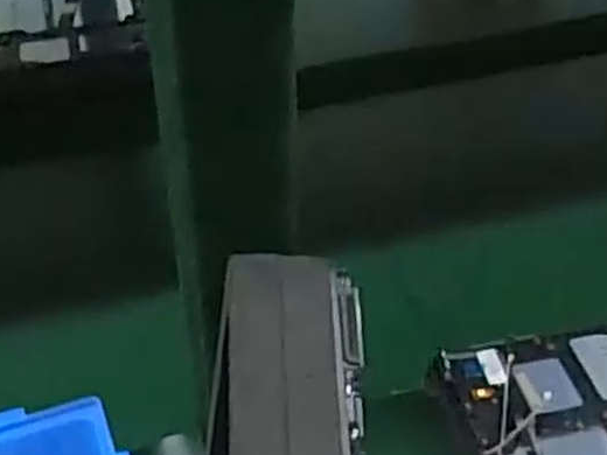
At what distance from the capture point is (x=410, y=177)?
1185 mm

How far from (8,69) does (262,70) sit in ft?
1.64

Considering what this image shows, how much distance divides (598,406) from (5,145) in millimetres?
502

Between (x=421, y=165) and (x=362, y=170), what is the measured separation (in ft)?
0.26

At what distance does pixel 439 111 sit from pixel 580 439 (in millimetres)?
742

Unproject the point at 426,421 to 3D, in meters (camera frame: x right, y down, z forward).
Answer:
(0.063, 0.099, 0.466)

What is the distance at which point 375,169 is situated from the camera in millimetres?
1191

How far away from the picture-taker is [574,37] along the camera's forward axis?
0.81 metres

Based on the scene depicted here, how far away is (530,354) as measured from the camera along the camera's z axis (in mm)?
499

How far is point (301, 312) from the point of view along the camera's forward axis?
0.19 meters

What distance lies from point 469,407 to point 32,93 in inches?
17.94

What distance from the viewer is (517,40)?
791mm

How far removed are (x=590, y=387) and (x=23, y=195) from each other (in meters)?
0.47

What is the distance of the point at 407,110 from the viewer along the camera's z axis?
3.829 ft

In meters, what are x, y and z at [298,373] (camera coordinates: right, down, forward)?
(-0.001, 0.029, 0.180)

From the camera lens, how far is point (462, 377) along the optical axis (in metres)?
0.48

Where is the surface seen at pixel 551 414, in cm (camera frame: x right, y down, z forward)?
(12.6, 9.6, 47.1)

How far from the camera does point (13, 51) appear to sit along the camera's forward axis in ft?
2.50
